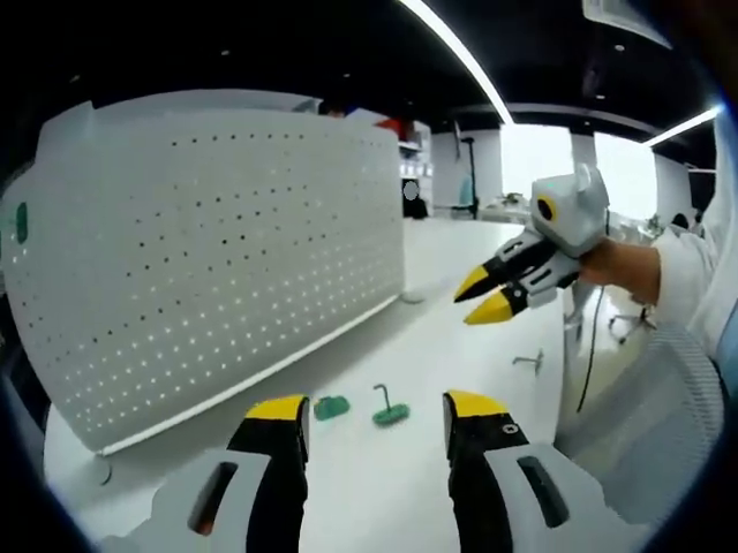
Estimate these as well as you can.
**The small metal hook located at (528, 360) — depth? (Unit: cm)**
30.5 centimeters

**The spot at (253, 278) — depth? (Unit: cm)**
29.0 centimeters

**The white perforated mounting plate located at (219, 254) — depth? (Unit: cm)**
24.9 centimeters

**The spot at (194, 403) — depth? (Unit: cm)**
23.5 centimeters

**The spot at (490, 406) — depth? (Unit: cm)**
8.5 centimeters

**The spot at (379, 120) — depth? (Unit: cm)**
368.4 centimeters

